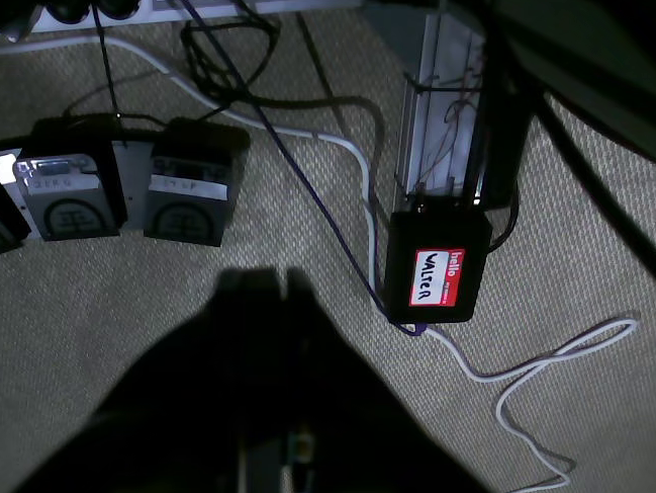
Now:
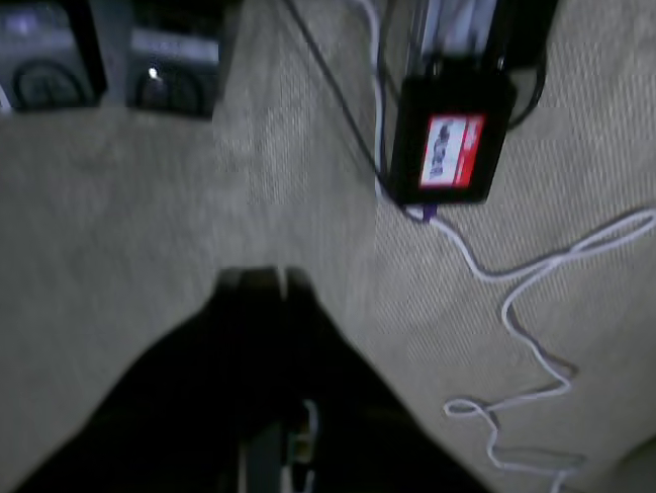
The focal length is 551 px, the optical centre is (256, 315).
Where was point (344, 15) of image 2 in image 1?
[337, 158]
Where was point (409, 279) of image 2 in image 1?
[406, 381]
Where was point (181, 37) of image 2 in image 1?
[194, 180]
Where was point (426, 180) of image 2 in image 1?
[415, 301]
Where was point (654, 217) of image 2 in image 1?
[631, 324]
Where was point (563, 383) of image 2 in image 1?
[562, 477]
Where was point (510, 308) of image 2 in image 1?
[504, 406]
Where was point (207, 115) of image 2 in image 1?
[216, 241]
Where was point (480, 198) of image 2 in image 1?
[466, 316]
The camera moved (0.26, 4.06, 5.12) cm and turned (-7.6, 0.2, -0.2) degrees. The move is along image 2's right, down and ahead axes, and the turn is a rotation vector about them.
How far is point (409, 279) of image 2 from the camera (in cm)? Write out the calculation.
In image 1: (406, 381)
Lens distortion: small
Without the rotation = (406, 381) rotated by (7.6, -0.2, 0.2) degrees = (403, 308)
Parallax in y = 308 − 279 = 29 px
Pixels from centre = 308 − 315 = -7 px
Depth = (focal length × move down − pixels from centre × move ahead) / parallax = (551 × 4.06 − (-7) × 5.12) / 29 = (2237.06 − (-35.84)) / 29 = 2272.9 / 29 = 78.4 cm
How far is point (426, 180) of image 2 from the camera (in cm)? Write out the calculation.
In image 1: (415, 301)
Lens distortion: small
Without the rotation = (415, 301) rotated by (7.6, -0.2, 0.2) degrees = (415, 228)
Parallax in y = 228 − 180 = 48 px
Pixels from centre = 228 − 315 = -87 px
Depth = (focal length × move down − pixels from centre × move ahead) / parallax = (551 × 4.06 − (-87) × 5.12) / 48 = (2237.06 − (-445.44)) / 48 = 2682.5 / 48 = 55.9 cm
